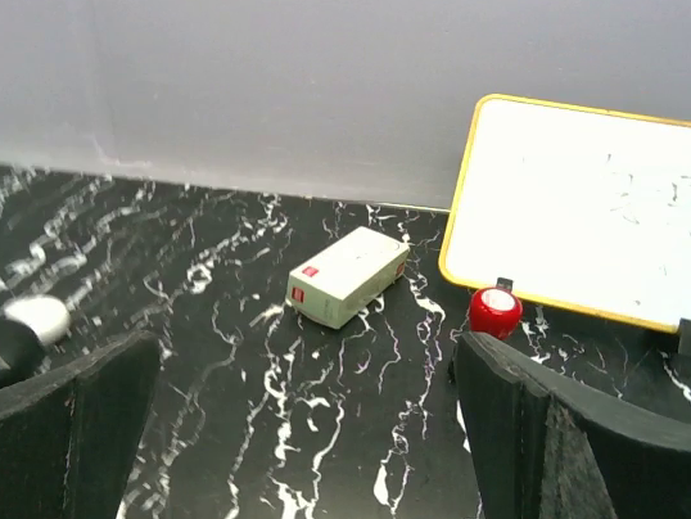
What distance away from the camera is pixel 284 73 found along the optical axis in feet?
1.903

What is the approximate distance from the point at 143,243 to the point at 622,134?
48.6cm

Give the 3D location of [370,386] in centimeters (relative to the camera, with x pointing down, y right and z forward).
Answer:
(9.6, 1.9, 38.2)

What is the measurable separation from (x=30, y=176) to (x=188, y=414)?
0.453 meters

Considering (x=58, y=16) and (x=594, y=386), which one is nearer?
(x=594, y=386)

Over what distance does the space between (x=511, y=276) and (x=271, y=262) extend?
22.7 centimetres

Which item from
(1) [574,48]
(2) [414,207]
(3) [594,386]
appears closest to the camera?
(3) [594,386]

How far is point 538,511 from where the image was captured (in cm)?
9.1

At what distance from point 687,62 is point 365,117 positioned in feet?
1.079

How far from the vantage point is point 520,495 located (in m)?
0.100

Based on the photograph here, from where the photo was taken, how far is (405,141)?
23.76 inches

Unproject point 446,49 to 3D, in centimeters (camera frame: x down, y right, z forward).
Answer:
(-22.0, 10.6, 54.2)

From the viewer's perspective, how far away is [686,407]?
14.99 inches

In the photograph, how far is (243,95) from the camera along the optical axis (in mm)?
600

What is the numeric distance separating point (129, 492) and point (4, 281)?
27.2cm

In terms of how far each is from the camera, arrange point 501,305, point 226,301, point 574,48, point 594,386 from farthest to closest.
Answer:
point 574,48 → point 226,301 → point 594,386 → point 501,305

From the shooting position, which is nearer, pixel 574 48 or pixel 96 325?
pixel 96 325

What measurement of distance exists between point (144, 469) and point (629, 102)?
572 mm

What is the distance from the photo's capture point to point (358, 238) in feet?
1.586

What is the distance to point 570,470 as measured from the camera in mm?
80

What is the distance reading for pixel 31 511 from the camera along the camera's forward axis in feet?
0.263

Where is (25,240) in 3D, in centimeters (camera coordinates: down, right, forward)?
(-1.9, -33.1, 51.1)

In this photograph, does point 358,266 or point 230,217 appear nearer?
point 358,266
